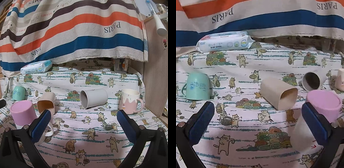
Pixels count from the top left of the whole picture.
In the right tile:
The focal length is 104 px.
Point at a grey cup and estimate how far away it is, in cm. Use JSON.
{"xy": [312, 81], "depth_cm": 41.6}
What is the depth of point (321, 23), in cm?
40.4
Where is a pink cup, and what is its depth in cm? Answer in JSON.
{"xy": [323, 104], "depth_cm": 12.0}
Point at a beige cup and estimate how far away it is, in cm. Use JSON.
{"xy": [279, 94], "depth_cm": 25.2}
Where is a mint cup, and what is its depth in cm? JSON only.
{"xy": [198, 86], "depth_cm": 29.1}
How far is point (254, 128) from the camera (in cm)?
21.0
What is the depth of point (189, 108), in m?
0.256
